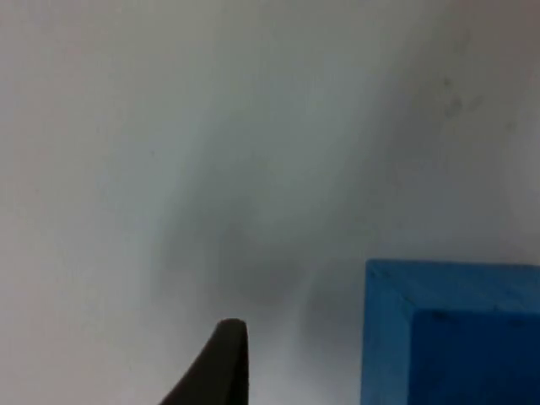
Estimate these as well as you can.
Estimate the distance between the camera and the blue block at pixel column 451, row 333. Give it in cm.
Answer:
9.8 cm
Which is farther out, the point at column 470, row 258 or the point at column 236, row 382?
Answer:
the point at column 470, row 258
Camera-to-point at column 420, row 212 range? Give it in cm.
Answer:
14.6 cm
